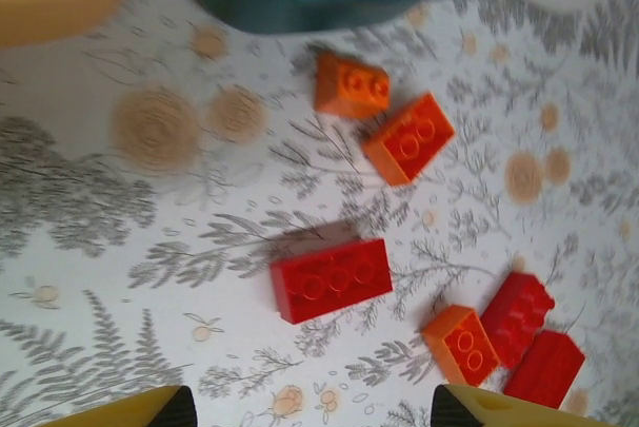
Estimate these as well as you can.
How much should the claw move across and up or down to aim at the small orange brick at x=352, y=89? (in millimeters) Answer in a sentence.
The offset is 21 mm to the right and 56 mm up.
Ignoring left-right and up-down, how far ahead of the fingers along the gripper's axis is the small orange brick at x=352, y=89? (in millimeters) Tell me briefly.
154 mm forward.
